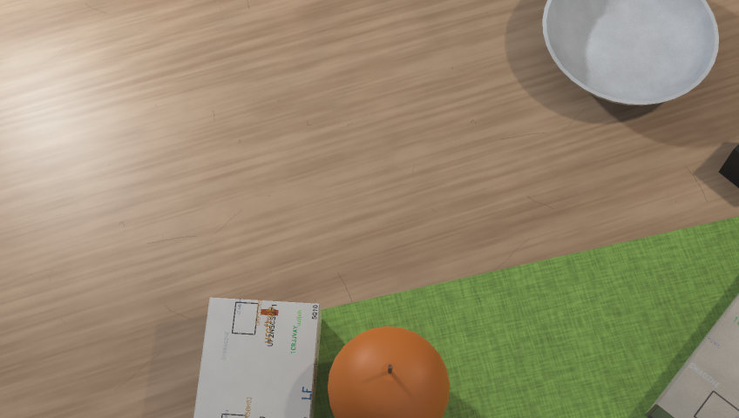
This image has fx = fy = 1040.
The bowl near column 632, row 46 sits 31.1in from the camera.
Relative to the camera, the spot at column 170, row 197 sits at a depth of 29.0in.
The distance of the spot at column 160, row 51 from the bowl near column 632, row 46 is about 14.1in.
The distance from the camera to the spot at column 160, row 51 is 31.1in.
The spot at column 667, row 225 lies at a distance from the spot at column 333, row 288 of about 9.4in.
